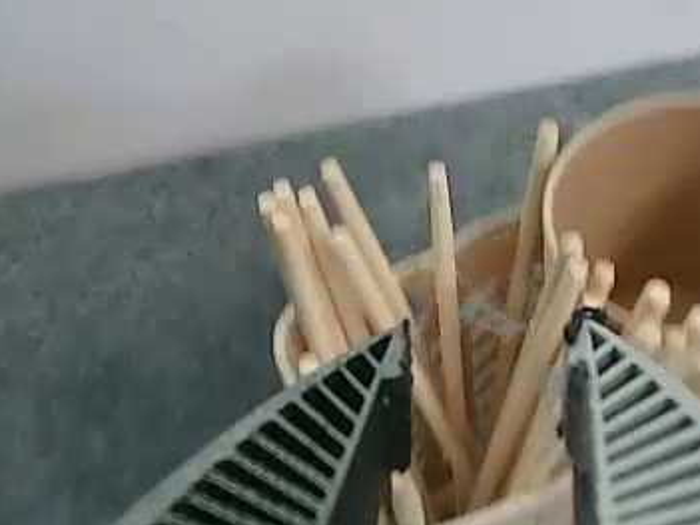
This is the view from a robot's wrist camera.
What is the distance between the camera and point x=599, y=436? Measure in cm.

approx. 10.3 centimetres

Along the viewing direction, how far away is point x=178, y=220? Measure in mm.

approx. 484 millimetres

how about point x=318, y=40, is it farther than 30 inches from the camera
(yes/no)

no

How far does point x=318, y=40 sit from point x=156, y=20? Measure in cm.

approx. 7.9 centimetres

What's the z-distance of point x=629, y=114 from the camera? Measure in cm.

approx. 23.3 centimetres

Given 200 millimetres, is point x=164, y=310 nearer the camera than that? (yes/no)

no

